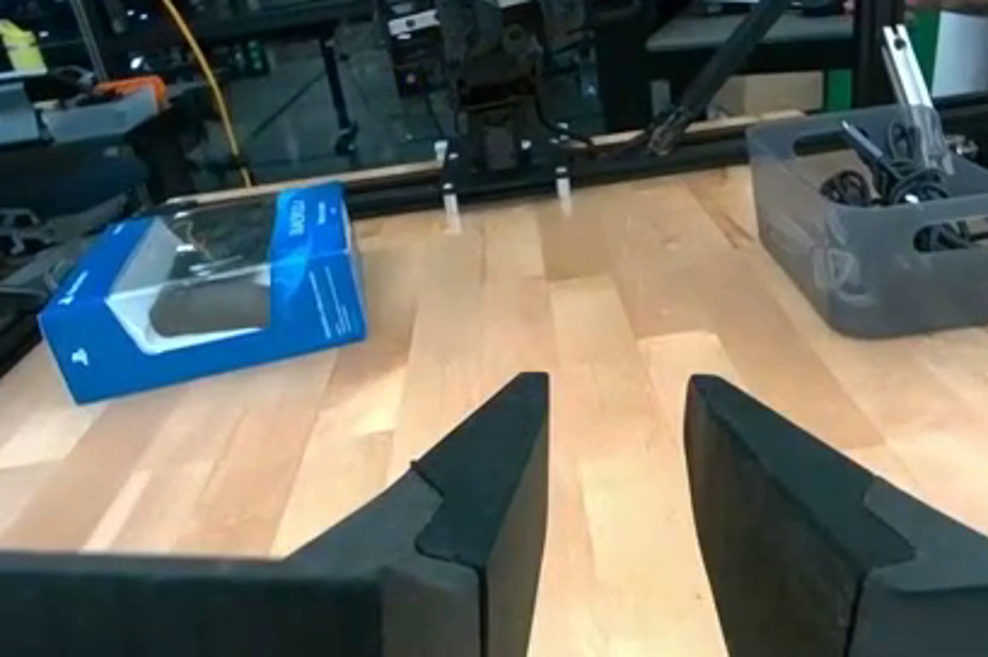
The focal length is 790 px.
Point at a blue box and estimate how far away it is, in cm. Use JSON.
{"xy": [211, 288], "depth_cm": 48.8}
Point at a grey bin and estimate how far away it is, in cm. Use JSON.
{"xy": [887, 291], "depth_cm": 43.0}
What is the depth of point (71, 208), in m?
2.715
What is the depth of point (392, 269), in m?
0.641
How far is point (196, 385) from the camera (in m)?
0.500
